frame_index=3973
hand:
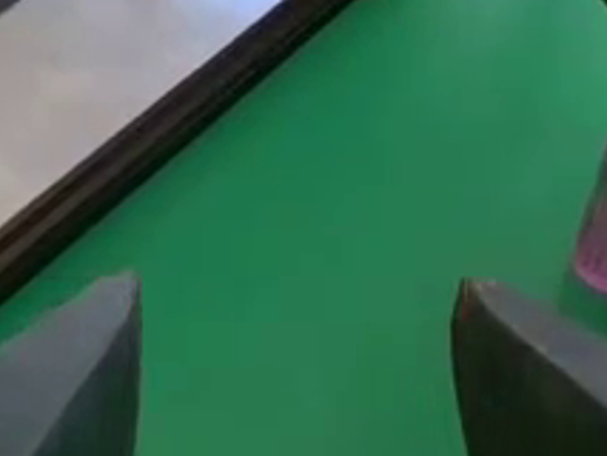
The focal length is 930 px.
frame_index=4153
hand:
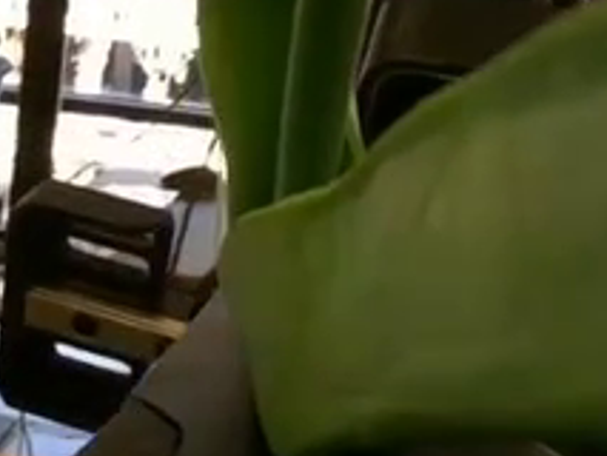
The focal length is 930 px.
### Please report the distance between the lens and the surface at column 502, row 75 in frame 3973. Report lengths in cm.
About 50.8 centimeters

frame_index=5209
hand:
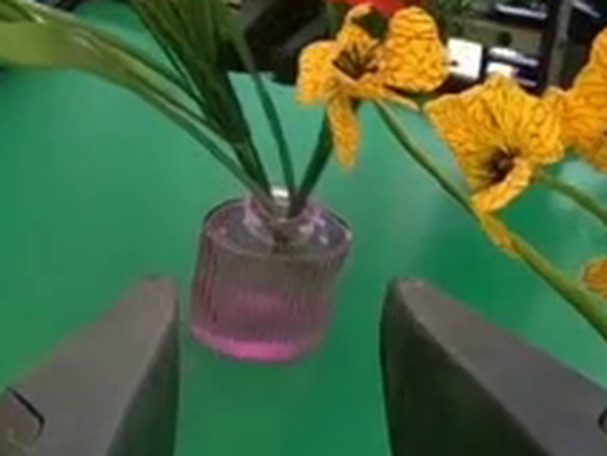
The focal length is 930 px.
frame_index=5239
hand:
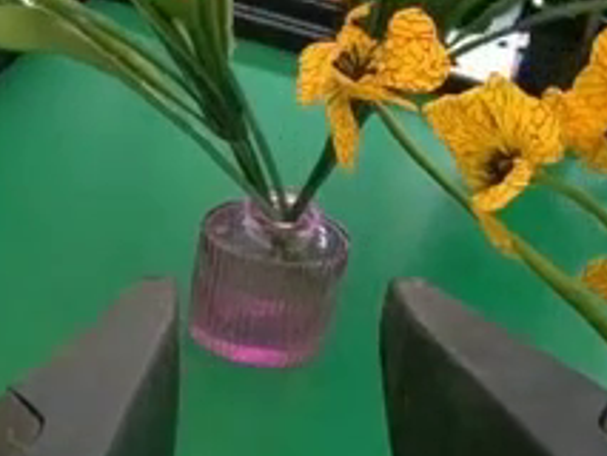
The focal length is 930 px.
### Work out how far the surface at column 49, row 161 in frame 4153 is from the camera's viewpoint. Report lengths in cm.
About 99.6 centimeters

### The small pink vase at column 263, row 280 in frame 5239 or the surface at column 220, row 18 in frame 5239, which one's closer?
The surface at column 220, row 18 in frame 5239

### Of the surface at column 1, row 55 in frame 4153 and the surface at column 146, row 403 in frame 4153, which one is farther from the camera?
The surface at column 1, row 55 in frame 4153

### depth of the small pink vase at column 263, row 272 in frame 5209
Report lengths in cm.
About 41.1 centimeters

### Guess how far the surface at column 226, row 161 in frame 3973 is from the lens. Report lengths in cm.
About 46.0 centimeters

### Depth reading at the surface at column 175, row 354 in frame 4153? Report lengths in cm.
About 8.2 centimeters

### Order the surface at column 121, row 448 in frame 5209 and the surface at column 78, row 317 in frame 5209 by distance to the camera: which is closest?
The surface at column 121, row 448 in frame 5209

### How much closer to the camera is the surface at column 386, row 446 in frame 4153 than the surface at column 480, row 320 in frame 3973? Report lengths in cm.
2.5 centimeters

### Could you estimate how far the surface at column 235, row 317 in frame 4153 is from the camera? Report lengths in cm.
About 8.8 centimeters

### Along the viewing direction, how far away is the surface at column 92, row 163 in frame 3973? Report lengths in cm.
About 43.3 centimeters

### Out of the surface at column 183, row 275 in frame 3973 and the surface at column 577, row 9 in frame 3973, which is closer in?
The surface at column 183, row 275 in frame 3973

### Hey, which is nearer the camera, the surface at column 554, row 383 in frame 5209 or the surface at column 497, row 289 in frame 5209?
The surface at column 554, row 383 in frame 5209

